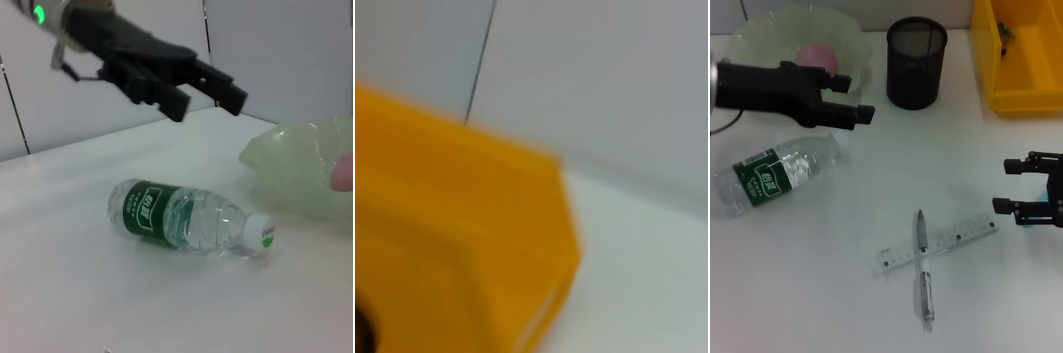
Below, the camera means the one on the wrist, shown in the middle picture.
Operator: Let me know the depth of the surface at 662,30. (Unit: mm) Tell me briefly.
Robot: The range from the camera to the surface at 662,30 is 769 mm.
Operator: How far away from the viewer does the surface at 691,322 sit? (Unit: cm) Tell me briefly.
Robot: The camera is separated from the surface at 691,322 by 58.4 cm.
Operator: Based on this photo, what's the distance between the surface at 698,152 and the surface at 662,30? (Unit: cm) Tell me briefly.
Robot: Between the surface at 698,152 and the surface at 662,30, the distance is 12.3 cm.
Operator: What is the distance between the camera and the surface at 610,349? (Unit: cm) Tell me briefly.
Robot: Seen from the camera, the surface at 610,349 lies at a depth of 52.8 cm.
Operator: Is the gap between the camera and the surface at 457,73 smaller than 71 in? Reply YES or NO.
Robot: YES.
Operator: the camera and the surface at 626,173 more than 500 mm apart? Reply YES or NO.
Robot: YES.
